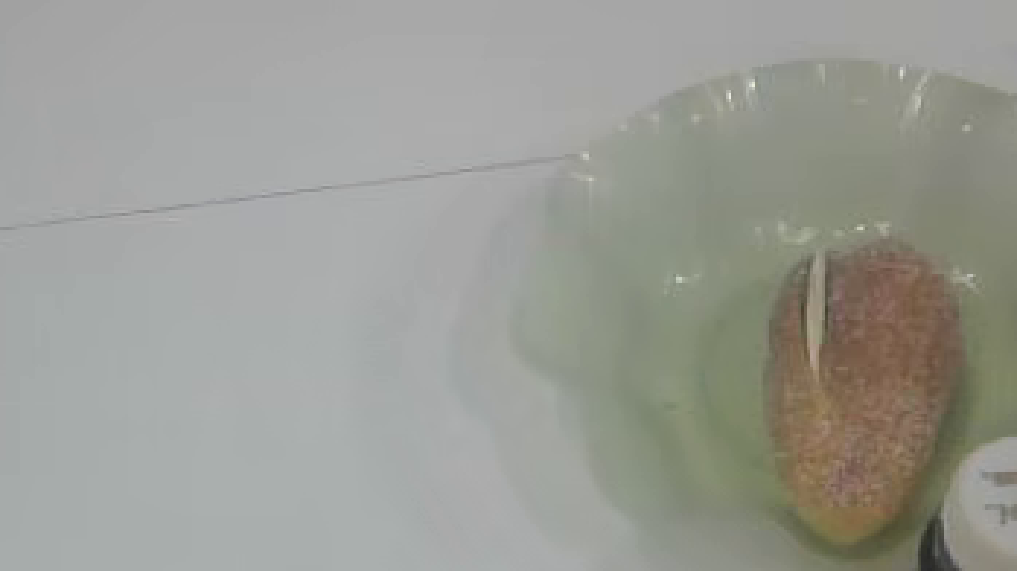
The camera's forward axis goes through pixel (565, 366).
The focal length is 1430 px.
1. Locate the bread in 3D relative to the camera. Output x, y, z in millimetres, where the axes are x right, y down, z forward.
[90, 10, 443]
